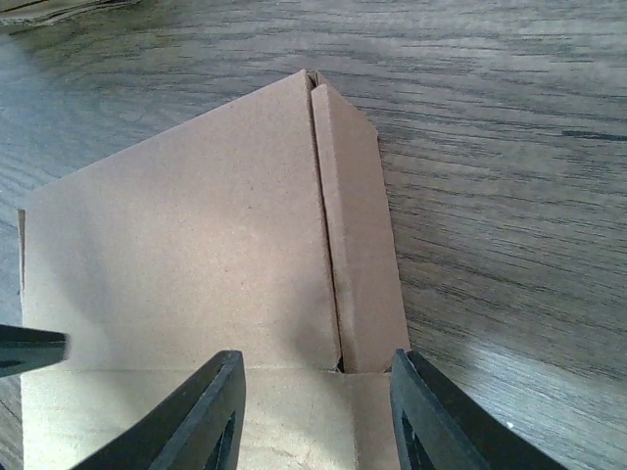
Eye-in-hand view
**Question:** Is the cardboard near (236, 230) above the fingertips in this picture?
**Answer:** Yes.

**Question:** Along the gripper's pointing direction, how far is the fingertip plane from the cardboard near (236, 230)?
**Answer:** Approx. 0.042 meters.

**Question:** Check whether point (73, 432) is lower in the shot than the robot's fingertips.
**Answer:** Yes.

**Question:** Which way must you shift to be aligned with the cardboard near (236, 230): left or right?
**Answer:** For the cardboard near (236, 230), it's left.

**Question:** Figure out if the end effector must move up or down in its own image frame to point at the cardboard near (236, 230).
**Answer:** Go up.

